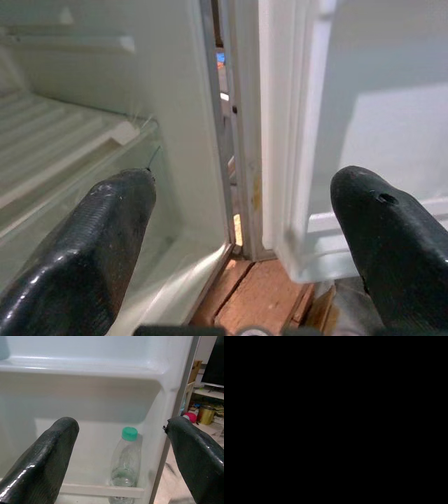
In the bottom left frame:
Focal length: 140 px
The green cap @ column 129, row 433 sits 25 cm from the camera.
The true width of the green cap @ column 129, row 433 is 3 cm.
